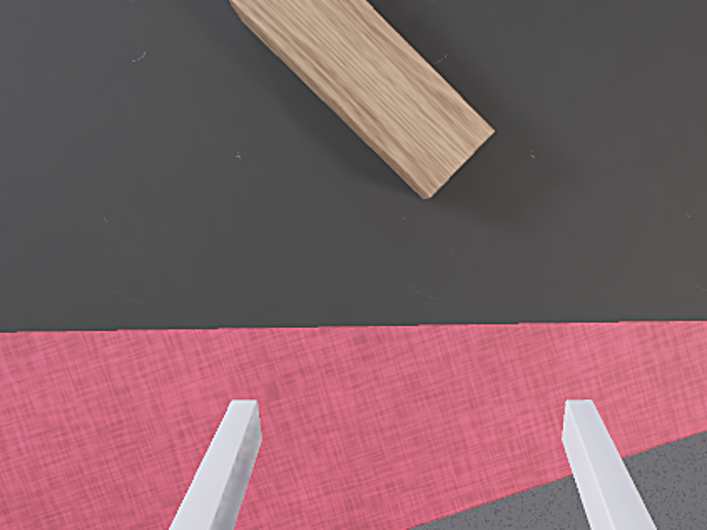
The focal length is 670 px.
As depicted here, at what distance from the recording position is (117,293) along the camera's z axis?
1.291 ft

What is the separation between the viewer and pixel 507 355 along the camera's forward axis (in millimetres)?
392

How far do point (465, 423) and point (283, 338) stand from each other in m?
0.119

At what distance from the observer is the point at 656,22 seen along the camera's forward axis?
14.75 inches

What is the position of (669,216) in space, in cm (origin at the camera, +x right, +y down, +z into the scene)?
(18.6, -2.8, 38.3)

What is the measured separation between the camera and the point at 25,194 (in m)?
0.390

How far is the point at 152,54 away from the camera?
38.3cm

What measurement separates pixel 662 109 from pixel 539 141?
7.5cm

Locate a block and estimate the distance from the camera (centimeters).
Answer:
(358, 64), 33.6 centimeters

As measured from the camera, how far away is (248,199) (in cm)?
38.8

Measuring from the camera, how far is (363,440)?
1.304 ft

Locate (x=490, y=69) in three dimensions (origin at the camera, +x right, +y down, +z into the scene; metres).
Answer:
(0.079, -0.111, 0.379)

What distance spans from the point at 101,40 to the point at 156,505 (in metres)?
0.266

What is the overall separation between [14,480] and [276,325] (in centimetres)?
17.6

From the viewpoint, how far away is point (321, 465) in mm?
399
